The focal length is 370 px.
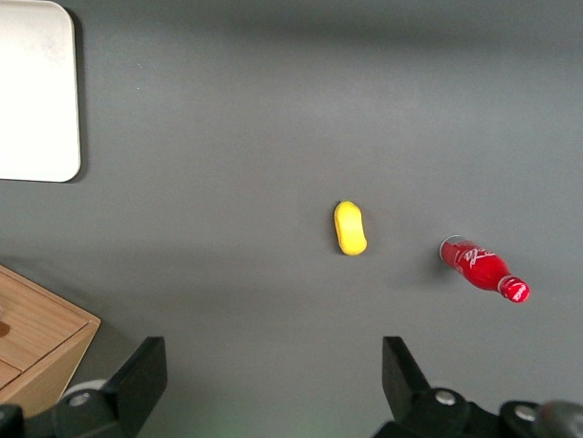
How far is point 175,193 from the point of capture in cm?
59.8

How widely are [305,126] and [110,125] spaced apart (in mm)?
308

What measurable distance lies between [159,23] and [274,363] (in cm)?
58.6

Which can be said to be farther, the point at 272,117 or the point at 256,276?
the point at 256,276

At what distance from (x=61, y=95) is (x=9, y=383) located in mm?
413

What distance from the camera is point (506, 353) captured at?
2.116 feet

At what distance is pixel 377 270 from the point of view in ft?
2.027

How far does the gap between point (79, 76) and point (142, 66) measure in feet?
0.330

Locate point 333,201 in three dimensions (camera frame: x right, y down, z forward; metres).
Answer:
(0.067, -0.029, 0.597)

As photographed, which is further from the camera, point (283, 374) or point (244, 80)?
point (283, 374)

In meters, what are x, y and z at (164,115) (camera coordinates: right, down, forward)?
(-0.199, -0.163, 0.576)

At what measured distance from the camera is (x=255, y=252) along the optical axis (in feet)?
2.016

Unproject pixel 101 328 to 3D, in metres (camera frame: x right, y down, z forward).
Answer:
(-0.332, 0.192, 0.642)

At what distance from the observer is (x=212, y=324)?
639 millimetres

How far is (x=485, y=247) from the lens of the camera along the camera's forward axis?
609 millimetres

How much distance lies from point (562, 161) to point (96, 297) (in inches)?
31.76

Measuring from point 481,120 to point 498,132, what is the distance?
1.34 inches

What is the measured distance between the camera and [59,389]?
616 mm

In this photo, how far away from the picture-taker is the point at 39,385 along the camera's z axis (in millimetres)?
506

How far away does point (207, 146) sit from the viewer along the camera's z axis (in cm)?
58.4
